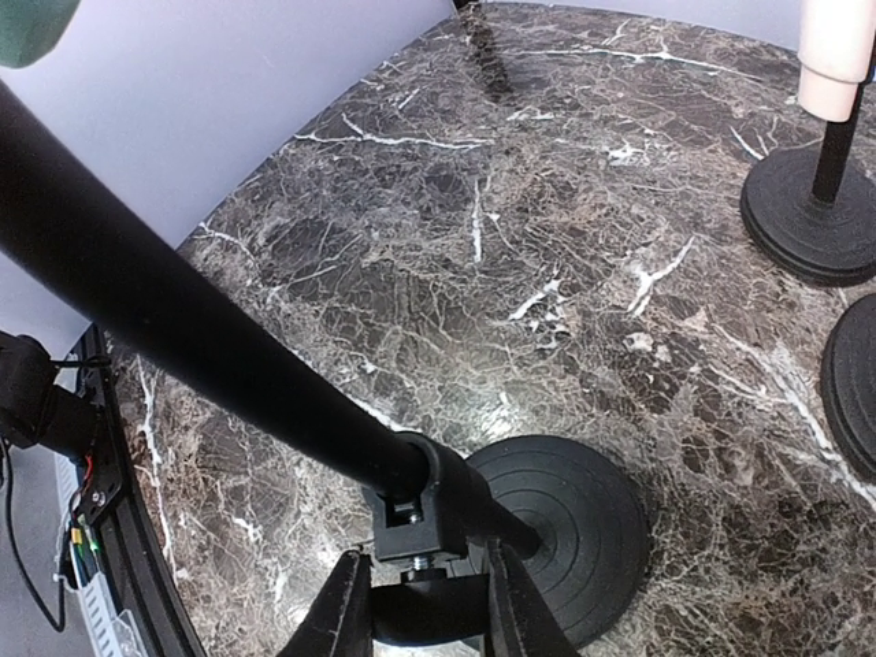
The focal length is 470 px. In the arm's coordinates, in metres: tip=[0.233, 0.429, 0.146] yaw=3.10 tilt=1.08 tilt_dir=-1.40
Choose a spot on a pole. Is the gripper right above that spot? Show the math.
Pole: at (69, 232)
Spot straight below the gripper: (528, 587)
Offset right in the image ≈ 0.000 m
Offset up in the image ≈ 0.016 m
Image right, in the arm's axes = (cos(yaw), sin(yaw)) = (cos(3.10), sin(3.10)) = (-0.999, 0.042)
Image up, in the arm's axes = (-sin(yaw), cos(yaw)) = (-0.042, -0.999)
Move = offset right · image right + offset up · image up = 0.000 · (-0.999, 0.042) + 0.016 · (-0.042, -0.999) = (-0.001, -0.016) m
Goal = tip + move = (0.233, 0.429) + (-0.001, -0.016) = (0.232, 0.413) m
Length of the move = √((-0.001)² + (-0.016)²) = 0.016 m
Lined up (within 0.02 m)? 0.016 < 0.02, so yes
